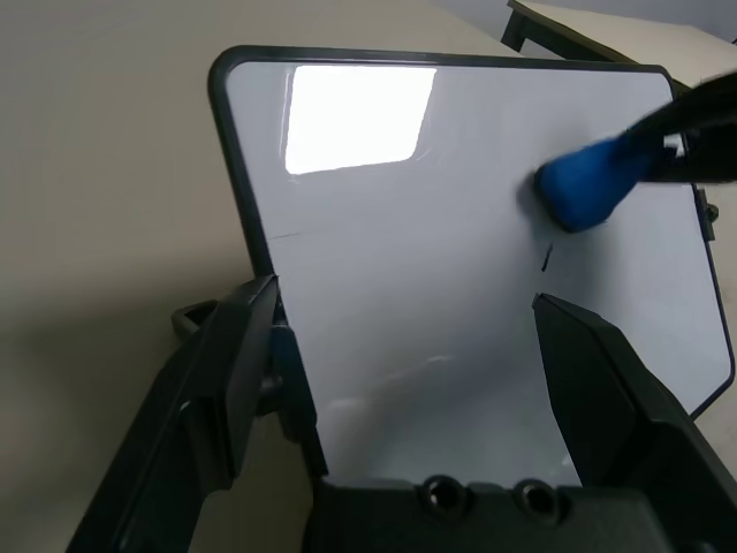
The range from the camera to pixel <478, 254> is 0.162 m.
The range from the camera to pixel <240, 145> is 0.121 m.
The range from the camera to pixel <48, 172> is 0.264 m.
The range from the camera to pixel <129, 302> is 0.221 m.
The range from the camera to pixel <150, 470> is 0.066 m.
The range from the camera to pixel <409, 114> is 0.150 m.
